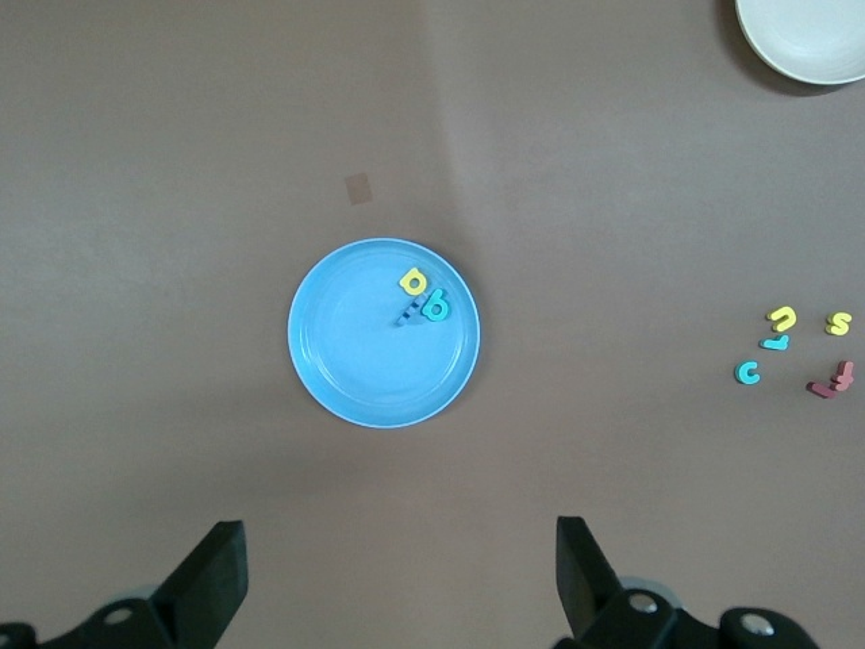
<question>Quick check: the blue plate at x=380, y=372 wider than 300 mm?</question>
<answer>no</answer>
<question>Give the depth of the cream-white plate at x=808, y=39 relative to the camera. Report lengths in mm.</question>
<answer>528 mm</answer>
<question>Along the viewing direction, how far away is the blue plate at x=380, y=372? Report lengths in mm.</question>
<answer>564 mm</answer>
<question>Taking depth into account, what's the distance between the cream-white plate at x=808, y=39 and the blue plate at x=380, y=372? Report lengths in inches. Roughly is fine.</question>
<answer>22 in</answer>
